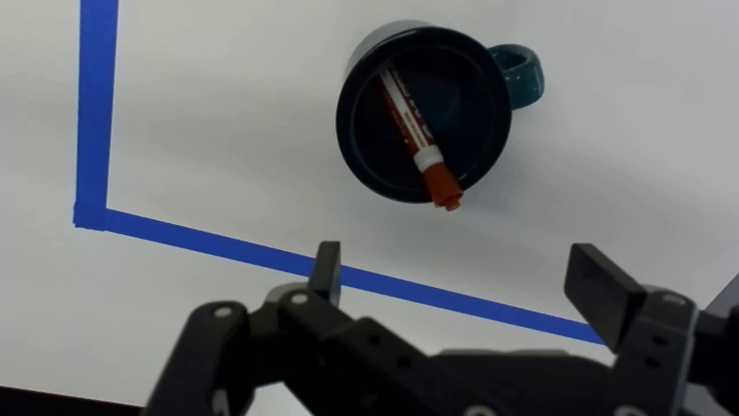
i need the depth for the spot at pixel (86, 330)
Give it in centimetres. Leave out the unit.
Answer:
42.9
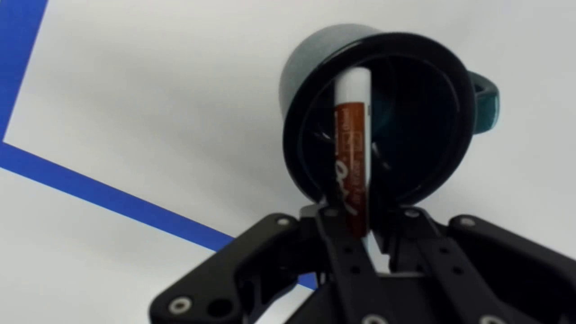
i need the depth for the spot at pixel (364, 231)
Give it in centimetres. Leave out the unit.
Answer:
15.8
